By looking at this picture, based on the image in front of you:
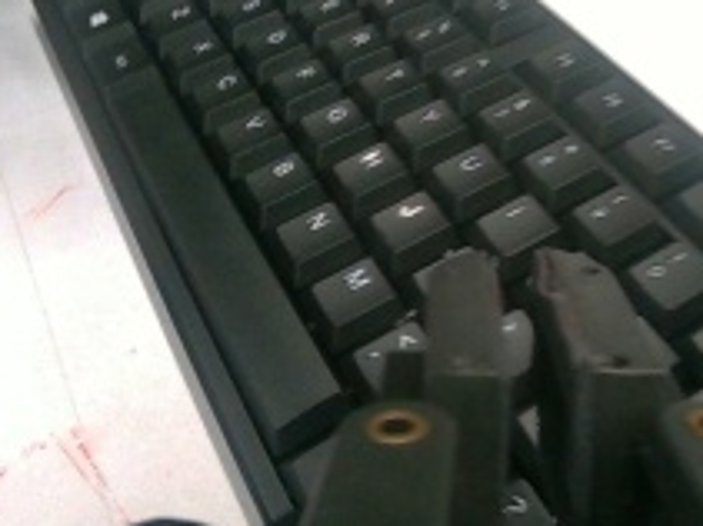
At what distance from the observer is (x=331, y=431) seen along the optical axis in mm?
139

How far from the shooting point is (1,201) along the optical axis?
0.210 metres

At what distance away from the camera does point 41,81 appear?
0.788 feet

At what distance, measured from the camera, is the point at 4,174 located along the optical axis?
8.53 inches

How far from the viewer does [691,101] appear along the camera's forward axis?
198mm

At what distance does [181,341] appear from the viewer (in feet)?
0.521

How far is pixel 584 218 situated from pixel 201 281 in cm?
8.4

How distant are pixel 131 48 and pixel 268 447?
0.425 feet

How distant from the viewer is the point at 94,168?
21.4cm

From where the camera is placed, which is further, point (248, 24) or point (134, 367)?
point (248, 24)

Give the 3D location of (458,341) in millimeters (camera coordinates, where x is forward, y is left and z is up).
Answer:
(82, -12, -9)

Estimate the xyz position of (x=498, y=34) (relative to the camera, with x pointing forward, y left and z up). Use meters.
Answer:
(0.195, -0.040, 0.062)

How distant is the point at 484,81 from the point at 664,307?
3.03 inches

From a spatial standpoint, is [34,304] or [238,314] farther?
[34,304]

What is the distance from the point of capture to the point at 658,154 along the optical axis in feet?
0.520

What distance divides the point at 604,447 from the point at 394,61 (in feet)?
0.466

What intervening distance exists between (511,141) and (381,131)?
33 millimetres

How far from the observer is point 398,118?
0.591 ft

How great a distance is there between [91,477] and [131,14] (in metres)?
0.139

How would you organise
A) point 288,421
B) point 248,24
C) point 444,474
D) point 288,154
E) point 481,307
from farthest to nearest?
point 248,24 > point 288,154 > point 288,421 > point 481,307 > point 444,474

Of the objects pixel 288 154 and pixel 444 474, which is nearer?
pixel 444 474

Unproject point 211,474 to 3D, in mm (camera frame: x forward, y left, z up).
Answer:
(154, 28, -44)

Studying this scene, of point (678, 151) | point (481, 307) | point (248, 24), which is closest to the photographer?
point (481, 307)
